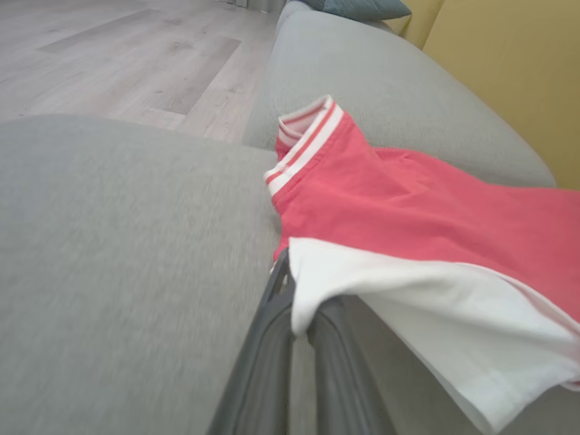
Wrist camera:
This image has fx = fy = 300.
farther from camera: the point at column 531, row 119 or the point at column 167, row 240?
Options: the point at column 167, row 240 | the point at column 531, row 119
the point at column 531, row 119
how far apart the point at column 531, row 119 and the point at column 201, row 283
Options: 805 mm | 251 mm | 140 mm | 450 mm
805 mm
Compute the depth of the point at column 244, row 60 in camera coordinates.
Options: 915 mm | 3261 mm | 1728 mm | 485 mm
1728 mm
